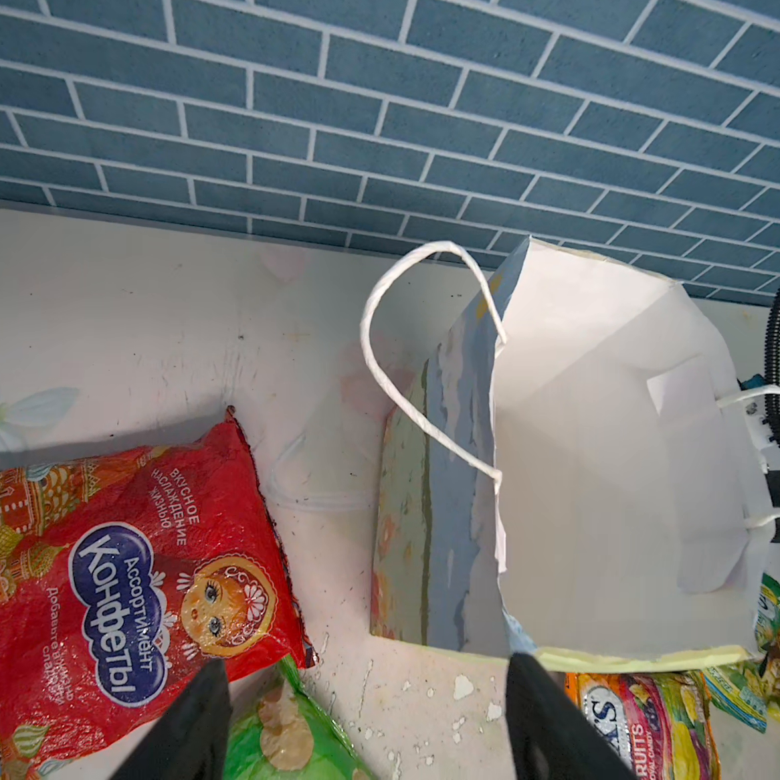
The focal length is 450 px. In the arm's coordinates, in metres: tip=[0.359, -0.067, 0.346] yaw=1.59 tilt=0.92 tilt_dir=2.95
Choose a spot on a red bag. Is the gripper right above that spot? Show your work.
Red bag: pixel (122, 569)
Spot straight below the gripper: (272, 633)
Gap right in the picture ≈ -0.114 m
Gap up in the picture ≈ 0.043 m
Picture right, in the arm's axes = (cos(yaw), sin(yaw)) = (cos(1.59), sin(1.59)) = (-0.019, 1.000)
Picture up, in the arm's axes = (-sin(yaw), cos(yaw)) = (-1.000, -0.019)
Move = gap right · picture right + gap up · picture up = -0.114 · (-0.019, 1.000) + 0.043 · (-1.000, -0.019) = (-0.041, -0.115) m
Target = tip + move = (0.359, -0.067) + (-0.041, -0.115) = (0.318, -0.182) m
Distance to move = √((-0.041)² + (-0.115)²) = 0.122 m
Lined up (within 0.02 m)? 0.122 ≥ 0.02, so no
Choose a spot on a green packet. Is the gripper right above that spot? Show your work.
Green packet: pixel (287, 742)
Spot straight below the gripper: (272, 633)
Gap right in the picture ≈ 0.018 m
Gap up in the picture ≈ -0.068 m
Picture right, in the arm's axes = (cos(yaw), sin(yaw)) = (cos(1.59), sin(1.59)) = (-0.019, 1.000)
Picture up, in the arm's axes = (-sin(yaw), cos(yaw)) = (-1.000, -0.019)
Move = gap right · picture right + gap up · picture up = 0.018 · (-0.019, 1.000) + (-0.068) · (-1.000, -0.019) = (0.068, 0.019) m
Target = tip + move = (0.359, -0.067) + (0.068, 0.019) = (0.427, -0.048) m
Distance to move = √(0.068² + 0.019²) = 0.071 m
Lined up (within 0.02 m)? 0.071 ≥ 0.02, so no
